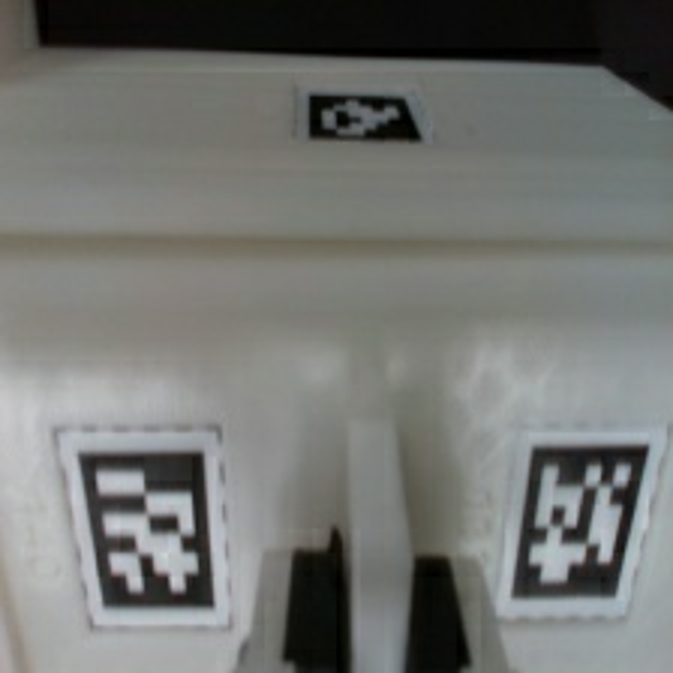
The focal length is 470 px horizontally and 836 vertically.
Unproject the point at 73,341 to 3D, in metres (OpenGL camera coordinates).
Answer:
(-0.040, -0.001, -0.071)

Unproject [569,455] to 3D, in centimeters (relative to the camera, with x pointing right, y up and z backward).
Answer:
(3.8, -1.2, -8.0)

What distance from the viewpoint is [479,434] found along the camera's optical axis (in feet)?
0.255

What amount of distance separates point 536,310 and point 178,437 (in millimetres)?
57

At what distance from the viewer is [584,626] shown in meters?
0.090

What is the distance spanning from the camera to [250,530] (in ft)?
0.268

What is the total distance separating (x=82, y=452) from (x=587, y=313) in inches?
3.14

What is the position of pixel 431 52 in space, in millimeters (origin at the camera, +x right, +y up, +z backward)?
(22, 38, -116)

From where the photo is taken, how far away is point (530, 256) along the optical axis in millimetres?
70

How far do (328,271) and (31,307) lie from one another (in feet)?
0.142

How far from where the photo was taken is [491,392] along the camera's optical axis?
76mm

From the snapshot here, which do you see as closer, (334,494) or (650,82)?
(334,494)

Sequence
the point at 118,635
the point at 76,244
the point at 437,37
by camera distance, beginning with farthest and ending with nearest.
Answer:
the point at 437,37 > the point at 118,635 > the point at 76,244

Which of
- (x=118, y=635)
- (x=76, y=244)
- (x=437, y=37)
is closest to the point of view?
(x=76, y=244)

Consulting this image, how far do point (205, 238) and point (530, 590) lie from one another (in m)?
0.067

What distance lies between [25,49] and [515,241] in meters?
0.107

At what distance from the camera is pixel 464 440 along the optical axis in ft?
0.255

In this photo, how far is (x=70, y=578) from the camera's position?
0.083 m

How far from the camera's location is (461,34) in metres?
0.116

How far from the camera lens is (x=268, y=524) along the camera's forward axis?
0.081 metres

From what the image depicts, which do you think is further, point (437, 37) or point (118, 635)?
point (437, 37)

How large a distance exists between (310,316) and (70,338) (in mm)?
36

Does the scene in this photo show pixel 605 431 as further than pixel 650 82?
No
